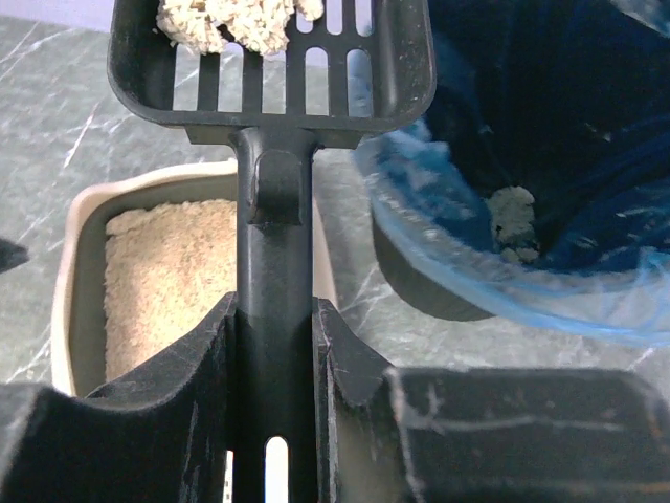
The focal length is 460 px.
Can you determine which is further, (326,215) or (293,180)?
(326,215)

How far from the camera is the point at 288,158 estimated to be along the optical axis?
4.71 inches

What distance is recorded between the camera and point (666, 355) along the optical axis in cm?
48.6

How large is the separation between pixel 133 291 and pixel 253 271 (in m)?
0.44

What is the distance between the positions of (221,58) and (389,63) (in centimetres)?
6.1

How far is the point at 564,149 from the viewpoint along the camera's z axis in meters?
0.44

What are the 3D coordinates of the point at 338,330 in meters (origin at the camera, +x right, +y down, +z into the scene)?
(0.001, 0.019, 0.110)

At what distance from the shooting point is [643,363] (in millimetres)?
485

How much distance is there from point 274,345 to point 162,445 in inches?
2.50

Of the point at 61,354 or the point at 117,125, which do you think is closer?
the point at 61,354

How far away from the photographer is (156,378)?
80 millimetres

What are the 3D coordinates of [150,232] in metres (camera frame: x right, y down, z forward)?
(-0.219, -0.023, 0.522)

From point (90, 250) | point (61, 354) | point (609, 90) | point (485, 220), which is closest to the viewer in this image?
point (485, 220)

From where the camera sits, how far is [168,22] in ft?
0.49

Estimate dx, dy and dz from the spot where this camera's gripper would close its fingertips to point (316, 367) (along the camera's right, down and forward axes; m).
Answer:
(0.013, 0.011, -0.035)

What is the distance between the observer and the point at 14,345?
511mm

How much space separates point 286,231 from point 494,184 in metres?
0.45

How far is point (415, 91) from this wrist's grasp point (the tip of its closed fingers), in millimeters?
82

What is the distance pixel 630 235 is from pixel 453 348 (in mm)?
227

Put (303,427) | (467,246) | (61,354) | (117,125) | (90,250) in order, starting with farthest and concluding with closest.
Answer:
(117,125) → (90,250) → (61,354) → (467,246) → (303,427)

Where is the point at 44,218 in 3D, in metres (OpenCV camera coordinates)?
(-0.379, -0.043, 0.561)

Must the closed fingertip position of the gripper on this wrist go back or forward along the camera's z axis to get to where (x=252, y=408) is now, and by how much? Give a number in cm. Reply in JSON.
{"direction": "back", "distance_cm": 3.2}

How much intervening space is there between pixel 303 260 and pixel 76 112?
0.63 meters

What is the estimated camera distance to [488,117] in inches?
16.70

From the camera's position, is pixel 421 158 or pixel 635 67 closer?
pixel 421 158

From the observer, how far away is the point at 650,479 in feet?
0.10

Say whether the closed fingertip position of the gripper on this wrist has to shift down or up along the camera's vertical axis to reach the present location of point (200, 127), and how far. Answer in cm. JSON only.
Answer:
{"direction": "up", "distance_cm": 5.5}
